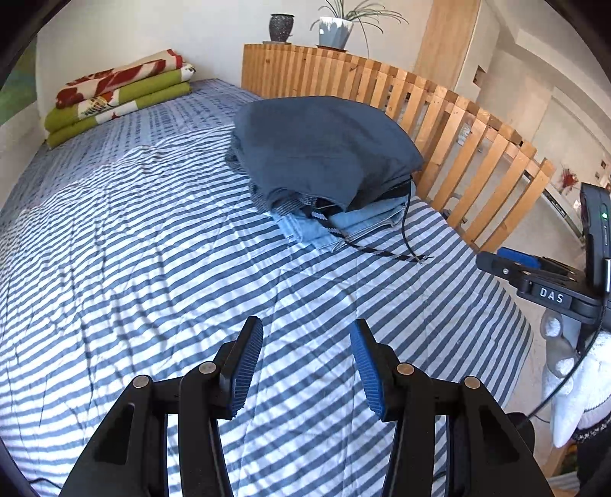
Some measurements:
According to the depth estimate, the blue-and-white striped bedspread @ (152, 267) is 234 mm from the camera.
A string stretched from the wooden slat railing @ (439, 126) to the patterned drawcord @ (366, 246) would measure 352 mm.
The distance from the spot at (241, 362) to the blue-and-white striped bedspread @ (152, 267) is 225 mm.
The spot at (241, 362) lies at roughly 73 mm from the camera.
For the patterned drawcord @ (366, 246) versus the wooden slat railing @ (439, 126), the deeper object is the wooden slat railing.
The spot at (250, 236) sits 282 mm from the camera.
